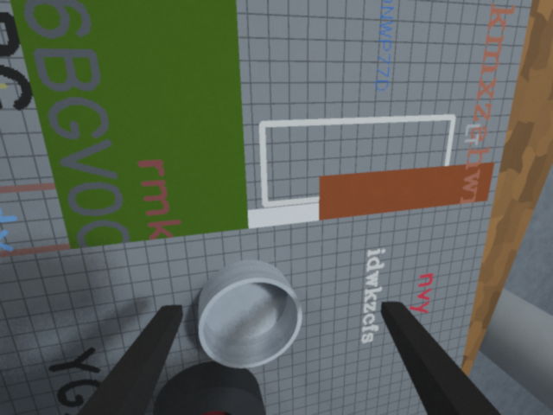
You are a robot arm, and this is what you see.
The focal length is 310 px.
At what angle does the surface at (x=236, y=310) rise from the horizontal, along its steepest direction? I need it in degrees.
0
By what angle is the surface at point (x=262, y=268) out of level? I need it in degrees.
88
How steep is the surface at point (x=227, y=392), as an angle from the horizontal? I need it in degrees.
1
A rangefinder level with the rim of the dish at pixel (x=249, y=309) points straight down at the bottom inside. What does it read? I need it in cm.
1.9
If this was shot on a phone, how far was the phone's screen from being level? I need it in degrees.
22
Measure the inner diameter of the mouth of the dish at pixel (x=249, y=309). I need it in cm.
4.9
